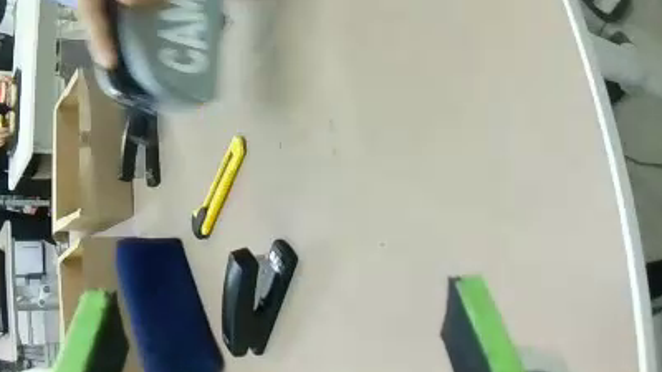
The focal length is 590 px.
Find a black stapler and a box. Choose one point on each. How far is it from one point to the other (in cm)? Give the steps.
Black stapler: pixel (247, 314), depth ≈ 51.3 cm
Box: pixel (90, 199), depth ≈ 86.9 cm
Gap across the image ≈ 24.8 cm
Depth gap = 86.9 - 51.3 = 35.6 cm
Total distance = √(gap across the image² + depth gap²) = √(24.8² + 35.6²) = 43.4 cm
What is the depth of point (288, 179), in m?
0.53
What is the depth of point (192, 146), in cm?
71.4
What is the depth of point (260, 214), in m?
0.56
